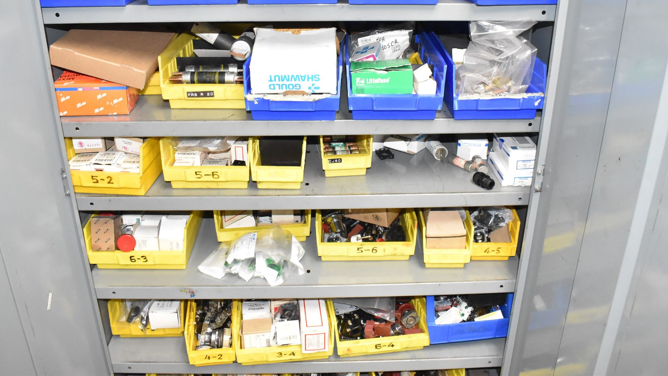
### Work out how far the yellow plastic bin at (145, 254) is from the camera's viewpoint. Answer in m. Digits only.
1.36

